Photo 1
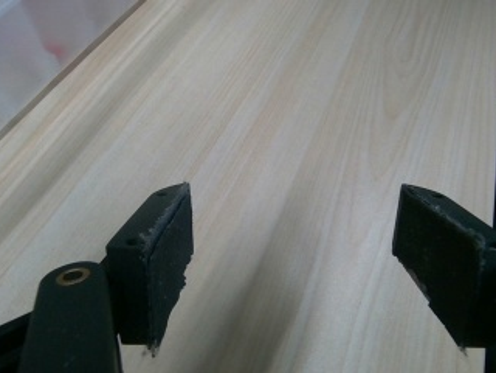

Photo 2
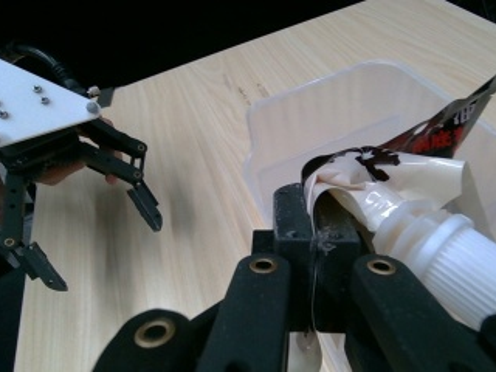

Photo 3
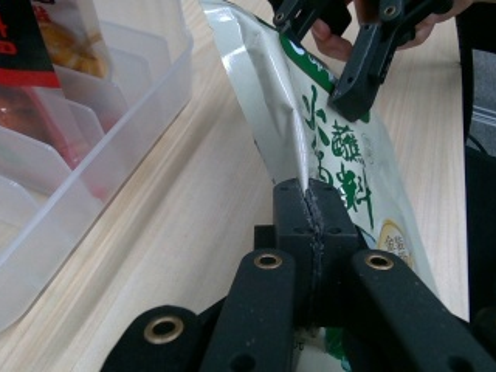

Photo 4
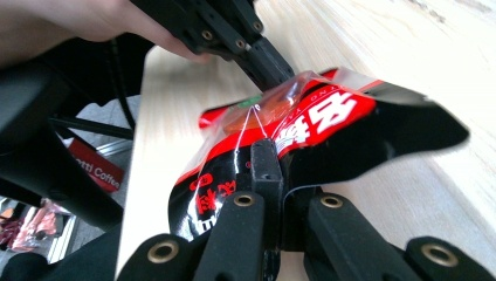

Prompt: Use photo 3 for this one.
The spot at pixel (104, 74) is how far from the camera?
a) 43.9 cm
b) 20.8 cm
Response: b

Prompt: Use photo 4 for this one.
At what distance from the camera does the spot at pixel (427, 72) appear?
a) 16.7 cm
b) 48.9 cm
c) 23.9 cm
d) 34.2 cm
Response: a

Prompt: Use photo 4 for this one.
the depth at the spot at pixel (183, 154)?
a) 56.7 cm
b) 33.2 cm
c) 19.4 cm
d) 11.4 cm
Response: c

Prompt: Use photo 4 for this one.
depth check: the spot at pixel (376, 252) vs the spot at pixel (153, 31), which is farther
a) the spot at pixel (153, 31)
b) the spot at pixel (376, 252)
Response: a

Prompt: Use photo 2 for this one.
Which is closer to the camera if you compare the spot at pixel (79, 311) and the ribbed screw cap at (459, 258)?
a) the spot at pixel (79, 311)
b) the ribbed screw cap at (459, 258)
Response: b

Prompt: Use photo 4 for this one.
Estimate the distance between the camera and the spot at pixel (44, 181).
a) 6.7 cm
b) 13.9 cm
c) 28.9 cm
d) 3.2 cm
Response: c

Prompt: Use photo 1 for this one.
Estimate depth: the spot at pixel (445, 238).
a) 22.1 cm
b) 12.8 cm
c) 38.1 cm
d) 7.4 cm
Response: d

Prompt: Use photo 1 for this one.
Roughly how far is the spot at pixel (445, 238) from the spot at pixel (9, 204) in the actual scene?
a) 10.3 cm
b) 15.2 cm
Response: b

